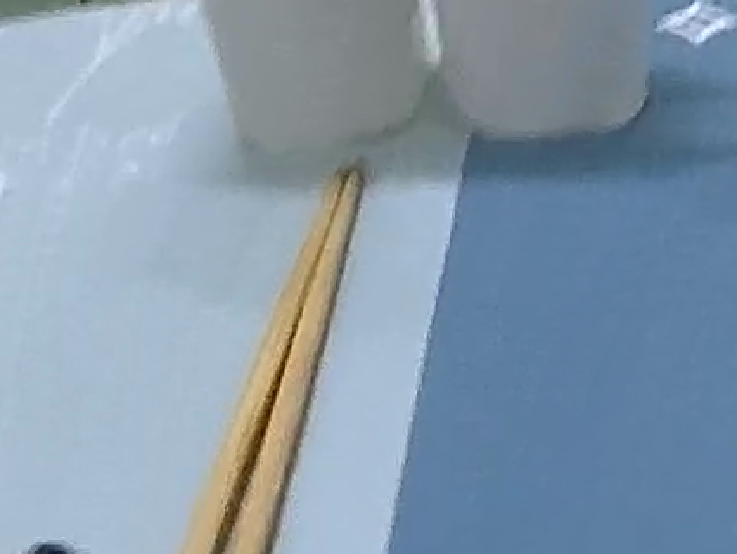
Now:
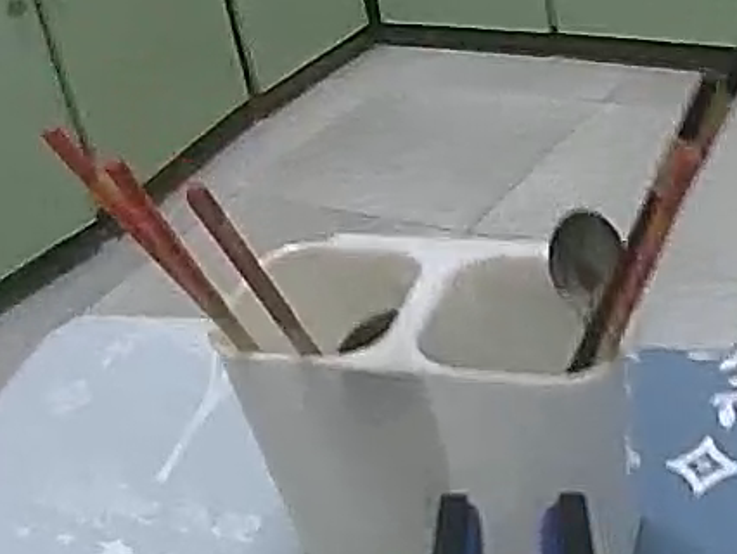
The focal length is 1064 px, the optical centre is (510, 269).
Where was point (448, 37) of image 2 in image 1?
out of view
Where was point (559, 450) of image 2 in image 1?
out of view
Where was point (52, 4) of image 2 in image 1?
out of view
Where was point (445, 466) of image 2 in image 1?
out of view
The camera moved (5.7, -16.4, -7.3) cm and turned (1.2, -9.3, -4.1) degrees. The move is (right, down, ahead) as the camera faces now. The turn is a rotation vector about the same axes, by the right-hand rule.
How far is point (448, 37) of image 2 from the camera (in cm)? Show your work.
Same point in image 1: out of view, so can't triangulate
Estimated depth ≈ 233.6 cm
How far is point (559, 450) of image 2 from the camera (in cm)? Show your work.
Same point in image 1: out of view, so can't triangulate
Estimated depth ≈ 35.2 cm
